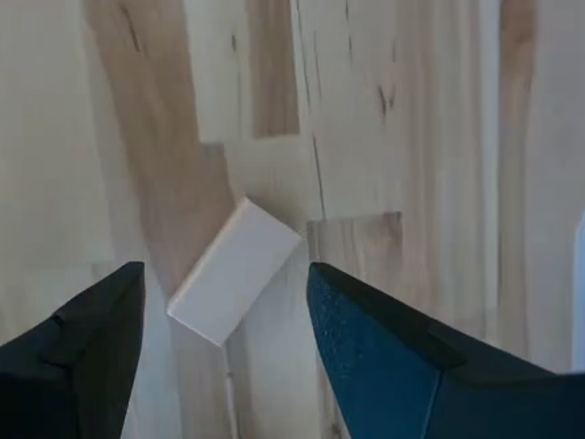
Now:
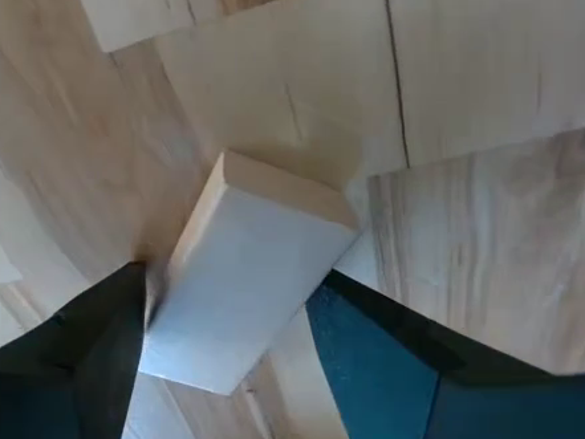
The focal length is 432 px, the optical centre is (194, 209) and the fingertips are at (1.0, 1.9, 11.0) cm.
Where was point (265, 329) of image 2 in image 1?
[245, 300]
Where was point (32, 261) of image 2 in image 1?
[125, 249]
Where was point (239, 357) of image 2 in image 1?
[228, 318]
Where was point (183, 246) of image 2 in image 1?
[218, 239]
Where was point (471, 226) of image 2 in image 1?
[355, 258]
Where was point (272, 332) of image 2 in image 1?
[249, 302]
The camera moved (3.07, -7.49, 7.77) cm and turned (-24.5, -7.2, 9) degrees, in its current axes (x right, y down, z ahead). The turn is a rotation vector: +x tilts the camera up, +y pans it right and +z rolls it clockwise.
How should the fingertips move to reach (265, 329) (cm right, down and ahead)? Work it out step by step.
Same point in image 1: (245, 300)
Lens distortion: small
Without the rotation = (245, 300) rotated by (24.5, 7.2, -9) degrees = (302, 99)
Parallax in y = 99 - 329 = -230 px
Pixels from centre = 99 - 209 = -110 px
Depth = (focal length * move down - pixels from centre * move ahead) / parallax = (432 * (-7.49) - (-110) * 7.77) / (-230) = (-3235.68 - (-854.7)) / (-230) = -2380.98 / (-230) = 10.4 cm
Right of the camera = (x - centre x) * depth / focal length = (265 - 194) * 10.4 / 432 = 1.7 cm
Down from the camera = (y - centre y) * depth / focal length = (329 - 209) * 10.4 / 432 = 2.9 cm
Offset = (right, down, depth) - fingertips = (1.7, 2.9, 10.4) - (1.0, 1.9, 11.0) = (0.7, 1.0, -0.6) cm
Between the fingers? yes
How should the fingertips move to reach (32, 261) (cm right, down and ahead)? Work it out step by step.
Same point in image 1: (125, 249)
Lens distortion: small
Without the rotation = (125, 249) rotated by (24.5, 7.2, -9) degrees = (171, 66)
Parallax in y = 66 - 261 = -195 px
Pixels from centre = 66 - 209 = -143 px
Depth = (focal length * move down - pixels from centre * move ahead) / parallax = (432 * (-7.49) - (-143) * 7.77) / (-195) = (-3235.68 - (-1111.11)) / (-195) = -2124.57 / (-195) = 10.9 cm
Right of the camera = (x - centre x) * depth / focal length = (32 - 194) * 10.9 / 432 = -4.1 cm
Down from the camera = (y - centre y) * depth / focal length = (261 - 209) * 10.9 / 432 = 1.3 cm
Offset = (right, down, depth) - fingertips = (-4.1, 1.3, 10.9) - (1.0, 1.9, 11.0) = (-5.1, -0.6, -0.1) cm
Between the fingers? no
